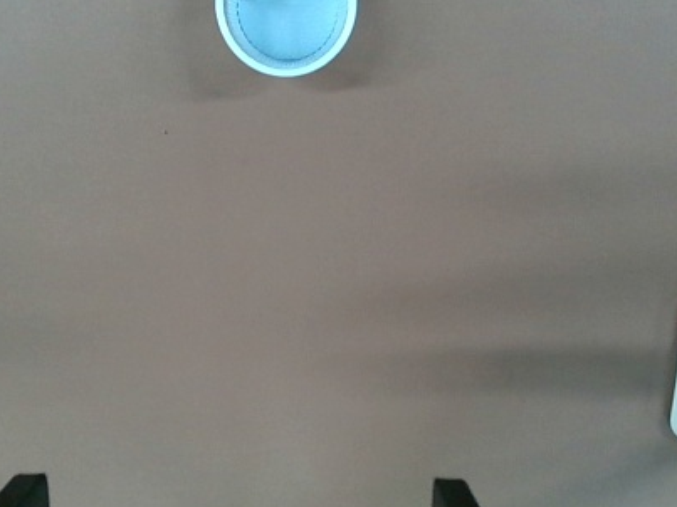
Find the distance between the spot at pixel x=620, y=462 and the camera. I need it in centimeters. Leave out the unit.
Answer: 65.6
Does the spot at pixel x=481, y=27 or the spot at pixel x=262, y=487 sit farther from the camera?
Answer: spot at pixel x=262, y=487
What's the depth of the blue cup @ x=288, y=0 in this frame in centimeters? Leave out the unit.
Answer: 49.8
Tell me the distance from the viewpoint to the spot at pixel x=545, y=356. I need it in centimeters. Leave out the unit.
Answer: 61.4
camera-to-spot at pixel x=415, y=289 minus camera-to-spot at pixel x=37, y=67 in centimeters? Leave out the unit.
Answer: 8.0
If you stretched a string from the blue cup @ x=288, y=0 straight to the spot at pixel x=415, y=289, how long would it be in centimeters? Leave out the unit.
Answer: 26.5
